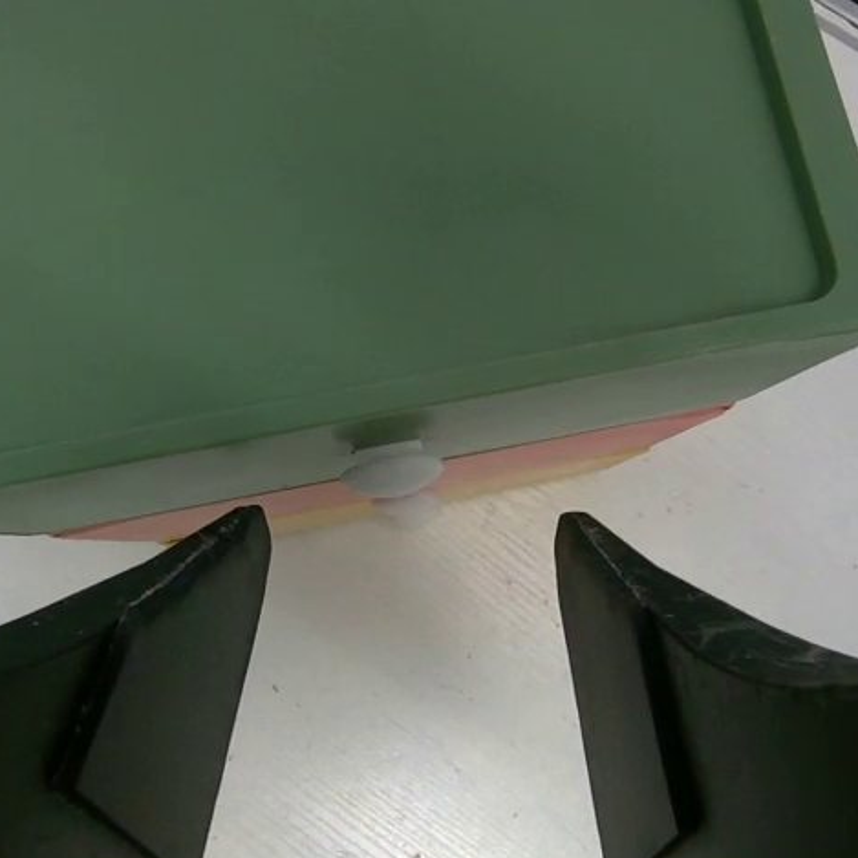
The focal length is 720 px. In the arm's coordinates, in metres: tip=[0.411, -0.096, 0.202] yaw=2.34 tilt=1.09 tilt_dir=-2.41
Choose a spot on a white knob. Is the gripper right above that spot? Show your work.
White knob: pixel (388, 471)
Spot straight below the gripper: (398, 565)
Error right in the picture ≈ -0.005 m
Error up in the picture ≈ 0.011 m
Picture right, in the arm's axes = (cos(yaw), sin(yaw)) = (cos(2.34), sin(2.34)) = (-0.696, 0.718)
Picture up, in the arm's axes = (-sin(yaw), cos(yaw)) = (-0.718, -0.696)
Move = error right * picture right + error up * picture up = -0.005 * (-0.696, 0.718) + 0.011 * (-0.718, -0.696) = (-0.004, -0.011) m
Goal = tip + move = (0.411, -0.096) + (-0.004, -0.011) = (0.407, -0.107) m
Length of the move = sqrt((-0.004)^2 + (-0.011)^2) = 0.012 m
Lined up (within 0.02 m)? 0.012 < 0.02, so yes
